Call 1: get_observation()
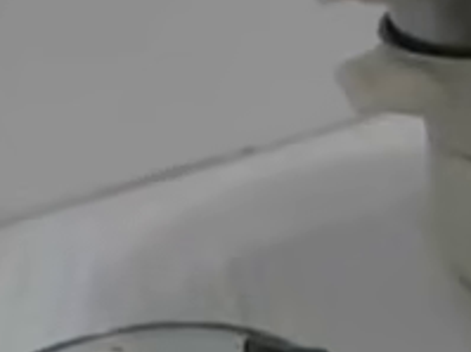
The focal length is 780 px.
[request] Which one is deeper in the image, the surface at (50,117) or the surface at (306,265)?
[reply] surface at (50,117)
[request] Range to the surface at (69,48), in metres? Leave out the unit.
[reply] 0.721
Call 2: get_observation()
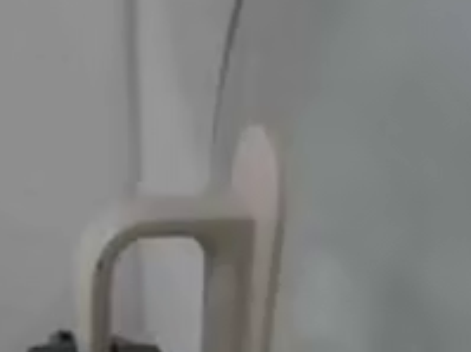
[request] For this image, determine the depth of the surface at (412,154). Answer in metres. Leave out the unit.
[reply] 0.237
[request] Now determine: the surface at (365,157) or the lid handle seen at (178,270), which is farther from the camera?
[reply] lid handle seen at (178,270)
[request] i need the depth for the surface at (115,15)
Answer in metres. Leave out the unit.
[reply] 0.583
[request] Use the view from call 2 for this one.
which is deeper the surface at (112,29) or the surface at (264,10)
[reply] surface at (112,29)
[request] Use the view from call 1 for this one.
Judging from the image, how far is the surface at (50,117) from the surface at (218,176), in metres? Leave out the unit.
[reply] 0.171
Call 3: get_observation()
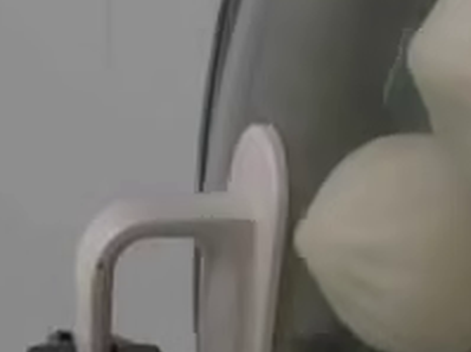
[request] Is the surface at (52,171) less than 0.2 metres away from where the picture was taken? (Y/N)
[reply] N.
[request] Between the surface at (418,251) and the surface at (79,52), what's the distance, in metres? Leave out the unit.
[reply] 0.295
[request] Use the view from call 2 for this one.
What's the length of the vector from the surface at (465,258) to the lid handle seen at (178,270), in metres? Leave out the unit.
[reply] 0.312
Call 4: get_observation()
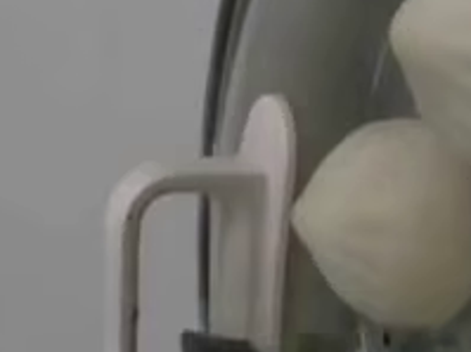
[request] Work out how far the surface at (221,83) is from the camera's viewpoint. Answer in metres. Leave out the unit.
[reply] 0.325
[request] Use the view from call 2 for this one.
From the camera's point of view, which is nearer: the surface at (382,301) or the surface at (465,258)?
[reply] surface at (465,258)
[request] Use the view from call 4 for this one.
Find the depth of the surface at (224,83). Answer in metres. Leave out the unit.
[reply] 0.324
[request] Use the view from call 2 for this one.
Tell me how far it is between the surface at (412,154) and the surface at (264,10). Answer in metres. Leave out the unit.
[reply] 0.110
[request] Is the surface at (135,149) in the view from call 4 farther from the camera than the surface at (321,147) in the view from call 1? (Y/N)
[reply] N.
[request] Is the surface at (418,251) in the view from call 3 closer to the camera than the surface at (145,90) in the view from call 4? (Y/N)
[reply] Y.
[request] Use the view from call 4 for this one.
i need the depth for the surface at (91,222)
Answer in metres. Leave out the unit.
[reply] 0.529
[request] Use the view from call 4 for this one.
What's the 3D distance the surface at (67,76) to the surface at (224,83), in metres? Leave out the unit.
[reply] 0.214
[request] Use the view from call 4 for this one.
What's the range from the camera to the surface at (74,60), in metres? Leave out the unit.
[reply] 0.508
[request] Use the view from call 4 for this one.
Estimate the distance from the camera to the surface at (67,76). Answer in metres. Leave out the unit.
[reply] 0.508
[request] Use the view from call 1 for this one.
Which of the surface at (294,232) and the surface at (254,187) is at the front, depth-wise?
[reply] surface at (294,232)
